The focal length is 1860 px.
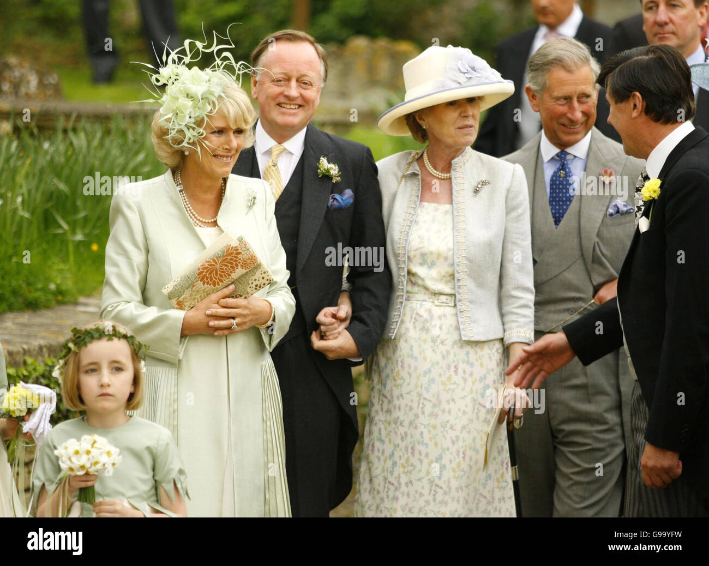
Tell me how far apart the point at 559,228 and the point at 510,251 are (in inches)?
24.8

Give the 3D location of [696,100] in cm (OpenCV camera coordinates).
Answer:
(165, -88, 898)

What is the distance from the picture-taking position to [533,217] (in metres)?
8.57

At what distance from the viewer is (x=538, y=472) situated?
28.1 ft

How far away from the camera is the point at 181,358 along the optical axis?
6820mm

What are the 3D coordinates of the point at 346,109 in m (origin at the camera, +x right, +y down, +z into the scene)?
(-0.09, -1.95, 20.80)

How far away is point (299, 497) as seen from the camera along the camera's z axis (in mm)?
7676

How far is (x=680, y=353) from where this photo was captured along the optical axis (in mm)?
6375

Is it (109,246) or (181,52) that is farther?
(181,52)

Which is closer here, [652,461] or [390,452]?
[652,461]

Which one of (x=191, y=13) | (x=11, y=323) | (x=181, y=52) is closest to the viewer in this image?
(x=11, y=323)

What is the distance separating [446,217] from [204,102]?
61.0 inches

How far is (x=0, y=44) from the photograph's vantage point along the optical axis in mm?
29828

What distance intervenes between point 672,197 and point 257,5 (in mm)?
26854

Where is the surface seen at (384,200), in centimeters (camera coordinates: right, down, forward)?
(13, -36, 815)

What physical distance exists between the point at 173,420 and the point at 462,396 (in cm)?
150

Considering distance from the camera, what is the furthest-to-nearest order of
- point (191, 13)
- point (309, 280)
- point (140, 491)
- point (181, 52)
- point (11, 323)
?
point (191, 13) → point (181, 52) → point (11, 323) → point (309, 280) → point (140, 491)

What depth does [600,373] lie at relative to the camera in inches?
332

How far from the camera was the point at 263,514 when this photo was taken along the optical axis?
700 cm

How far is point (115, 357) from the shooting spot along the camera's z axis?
6172 millimetres

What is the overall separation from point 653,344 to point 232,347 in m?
1.55

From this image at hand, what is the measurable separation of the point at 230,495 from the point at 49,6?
27057mm

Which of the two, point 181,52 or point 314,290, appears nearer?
point 314,290
